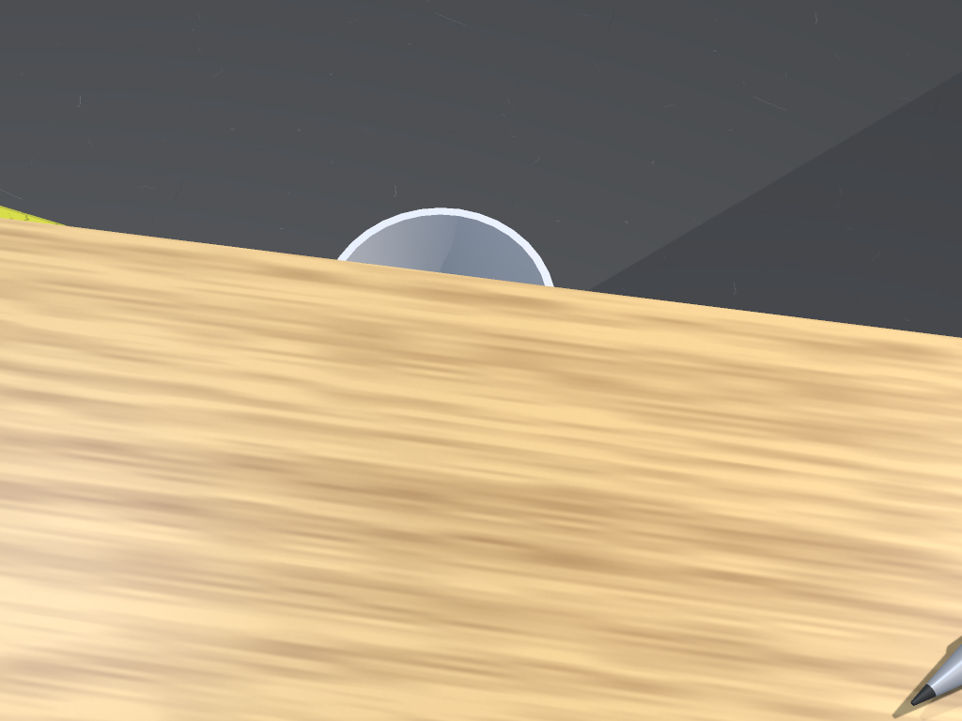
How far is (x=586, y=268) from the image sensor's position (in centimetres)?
138.2

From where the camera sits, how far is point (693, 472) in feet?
1.077

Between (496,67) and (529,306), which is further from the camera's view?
(496,67)

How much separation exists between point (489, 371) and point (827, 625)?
0.095 metres

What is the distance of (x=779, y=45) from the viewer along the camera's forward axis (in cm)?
150.0

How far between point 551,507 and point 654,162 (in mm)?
1144

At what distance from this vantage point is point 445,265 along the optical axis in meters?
0.567

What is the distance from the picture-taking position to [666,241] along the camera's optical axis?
1.395 meters

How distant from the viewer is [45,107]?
1.471 meters

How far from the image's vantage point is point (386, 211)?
1412mm

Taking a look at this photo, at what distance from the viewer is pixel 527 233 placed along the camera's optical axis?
1.400 m

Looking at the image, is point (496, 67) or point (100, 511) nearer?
point (100, 511)

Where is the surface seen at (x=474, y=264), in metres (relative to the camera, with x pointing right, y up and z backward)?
(-0.002, 0.037, -0.563)

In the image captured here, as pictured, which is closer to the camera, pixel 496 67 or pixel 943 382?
pixel 943 382

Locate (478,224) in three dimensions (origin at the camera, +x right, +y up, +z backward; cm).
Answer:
(-0.1, 5.1, -54.3)

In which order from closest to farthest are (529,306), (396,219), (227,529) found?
(227,529)
(529,306)
(396,219)

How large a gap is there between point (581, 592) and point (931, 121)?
1.251 meters

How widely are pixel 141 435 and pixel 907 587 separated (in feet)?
0.572

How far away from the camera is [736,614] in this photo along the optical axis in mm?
314

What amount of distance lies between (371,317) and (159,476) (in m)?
0.062

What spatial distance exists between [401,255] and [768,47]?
1.036m

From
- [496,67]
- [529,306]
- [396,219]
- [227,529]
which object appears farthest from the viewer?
[496,67]

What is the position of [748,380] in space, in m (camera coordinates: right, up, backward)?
(0.062, -0.005, -0.339)
